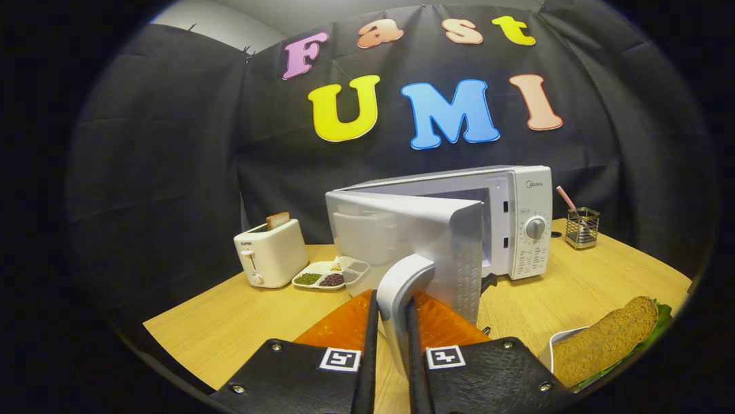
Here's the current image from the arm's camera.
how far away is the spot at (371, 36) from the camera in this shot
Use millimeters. Roughly 752 mm
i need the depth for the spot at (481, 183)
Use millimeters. Roughly 324 mm
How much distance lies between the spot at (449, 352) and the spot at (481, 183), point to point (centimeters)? Roughly 32.1 cm
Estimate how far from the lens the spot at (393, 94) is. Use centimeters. Roughly 76.1 cm
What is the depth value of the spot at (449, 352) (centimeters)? Roughly 6.3 cm
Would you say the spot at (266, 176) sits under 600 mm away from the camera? No
